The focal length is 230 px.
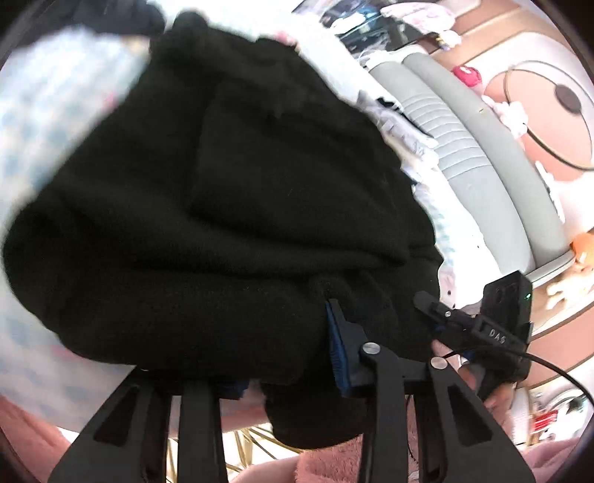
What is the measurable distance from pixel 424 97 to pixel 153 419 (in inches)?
53.41

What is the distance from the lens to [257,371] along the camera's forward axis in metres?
0.078

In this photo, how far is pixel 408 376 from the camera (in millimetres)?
67

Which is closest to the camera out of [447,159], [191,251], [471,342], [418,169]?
[191,251]

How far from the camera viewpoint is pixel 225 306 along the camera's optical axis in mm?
86

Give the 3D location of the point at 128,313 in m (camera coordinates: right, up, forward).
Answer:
(-0.061, -0.024, 0.066)

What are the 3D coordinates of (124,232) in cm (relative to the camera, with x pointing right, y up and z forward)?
(-7.5, 0.7, 8.0)

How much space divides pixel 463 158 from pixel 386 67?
0.769 m

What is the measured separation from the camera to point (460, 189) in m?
0.722

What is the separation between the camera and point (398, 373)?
6.6cm

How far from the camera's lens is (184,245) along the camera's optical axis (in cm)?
9.2

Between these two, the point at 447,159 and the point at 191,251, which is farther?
the point at 447,159

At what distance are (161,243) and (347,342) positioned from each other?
0.089 m

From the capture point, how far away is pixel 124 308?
6.6cm

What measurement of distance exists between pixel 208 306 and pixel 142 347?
0.103ft

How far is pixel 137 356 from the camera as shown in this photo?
0.061 metres

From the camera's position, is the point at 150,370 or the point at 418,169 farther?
the point at 418,169
